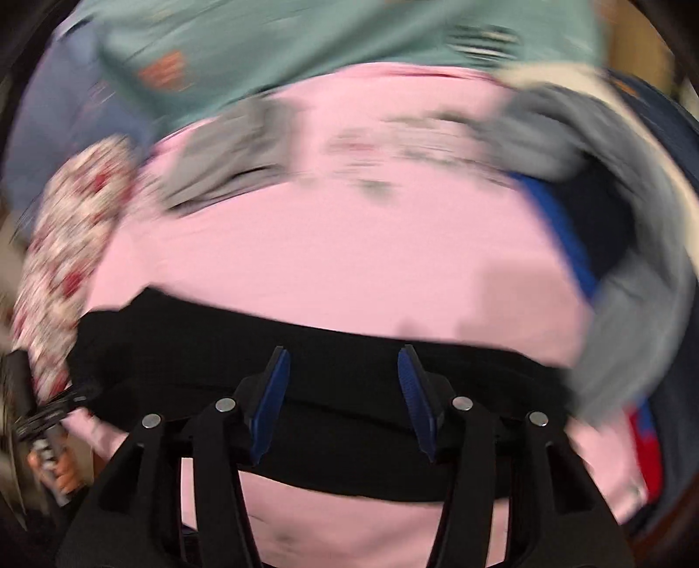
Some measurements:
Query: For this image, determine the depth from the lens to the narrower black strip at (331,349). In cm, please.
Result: 24.4 cm from the camera.
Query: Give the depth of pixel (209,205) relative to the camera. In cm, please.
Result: 40.1 cm from the camera.
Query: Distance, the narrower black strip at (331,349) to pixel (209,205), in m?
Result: Estimated: 0.335 m.
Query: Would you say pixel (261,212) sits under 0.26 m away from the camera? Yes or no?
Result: no
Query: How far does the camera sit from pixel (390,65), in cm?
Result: 40.8 cm from the camera.
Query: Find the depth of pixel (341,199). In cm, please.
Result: Somewhere near 33.7 cm.
